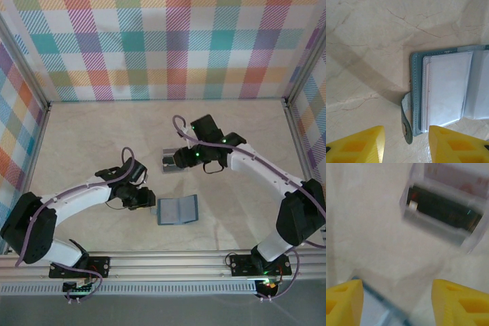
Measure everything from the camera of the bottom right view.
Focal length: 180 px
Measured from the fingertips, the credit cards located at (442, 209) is 13.7 cm away.
